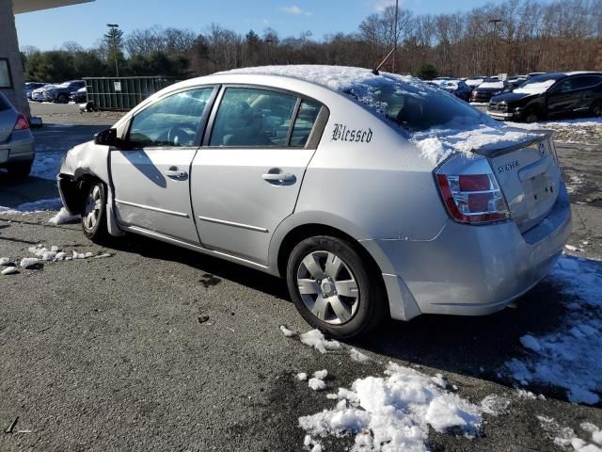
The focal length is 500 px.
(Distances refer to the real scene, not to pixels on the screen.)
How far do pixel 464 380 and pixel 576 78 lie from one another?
708 inches

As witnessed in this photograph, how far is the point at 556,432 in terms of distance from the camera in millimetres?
2342

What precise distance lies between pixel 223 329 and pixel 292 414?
1.02 m

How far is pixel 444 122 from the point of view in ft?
10.8

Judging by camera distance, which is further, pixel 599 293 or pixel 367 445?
pixel 599 293

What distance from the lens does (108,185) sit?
4551mm

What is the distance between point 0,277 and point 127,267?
1.03m

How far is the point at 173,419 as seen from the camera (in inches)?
96.6

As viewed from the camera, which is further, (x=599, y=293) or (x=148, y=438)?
(x=599, y=293)

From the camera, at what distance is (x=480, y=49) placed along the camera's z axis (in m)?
71.1

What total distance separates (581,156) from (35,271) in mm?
10192

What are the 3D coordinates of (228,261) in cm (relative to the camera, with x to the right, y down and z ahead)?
(-61, 29, 414)

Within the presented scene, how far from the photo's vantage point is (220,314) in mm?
3543

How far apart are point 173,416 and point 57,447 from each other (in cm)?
52

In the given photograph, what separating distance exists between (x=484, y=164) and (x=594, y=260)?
2441mm

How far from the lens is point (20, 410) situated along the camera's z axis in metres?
2.52

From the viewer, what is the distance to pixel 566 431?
2.34 metres

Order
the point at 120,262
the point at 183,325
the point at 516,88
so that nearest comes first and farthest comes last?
the point at 183,325, the point at 120,262, the point at 516,88

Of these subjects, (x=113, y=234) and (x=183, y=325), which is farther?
(x=113, y=234)

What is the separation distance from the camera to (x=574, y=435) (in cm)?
231

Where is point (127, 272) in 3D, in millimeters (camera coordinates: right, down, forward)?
(-1505, 404, 4324)

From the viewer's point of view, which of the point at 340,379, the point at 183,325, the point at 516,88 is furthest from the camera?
the point at 516,88

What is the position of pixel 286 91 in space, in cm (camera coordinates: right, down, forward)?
(-10, -89, 332)
